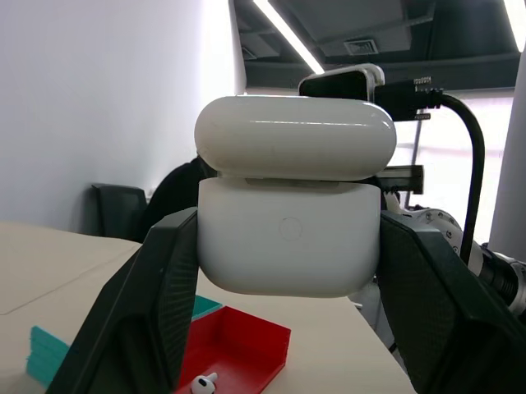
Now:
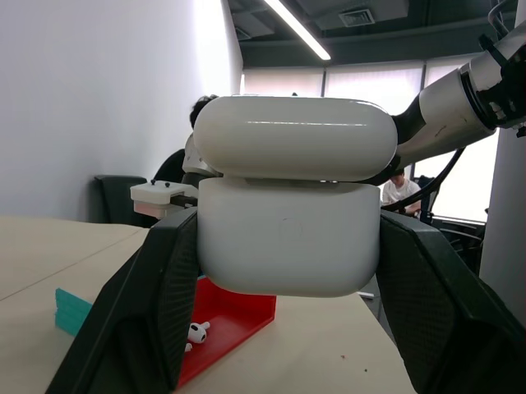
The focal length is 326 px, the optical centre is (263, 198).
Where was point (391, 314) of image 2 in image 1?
on the gripper
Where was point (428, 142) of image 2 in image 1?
moved
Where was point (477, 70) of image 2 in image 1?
moved
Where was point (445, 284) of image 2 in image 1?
on the gripper
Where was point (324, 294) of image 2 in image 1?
on the gripper
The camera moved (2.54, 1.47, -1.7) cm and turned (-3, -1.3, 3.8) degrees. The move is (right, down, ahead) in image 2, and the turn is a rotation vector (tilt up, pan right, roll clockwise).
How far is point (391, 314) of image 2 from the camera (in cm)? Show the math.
Same point in image 1: it moves with the camera, so can't triangulate
Estimated depth ≈ 8.1 cm
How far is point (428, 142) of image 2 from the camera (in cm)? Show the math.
Same point in image 1: it moved, so can't triangulate
Estimated depth ≈ 31.7 cm
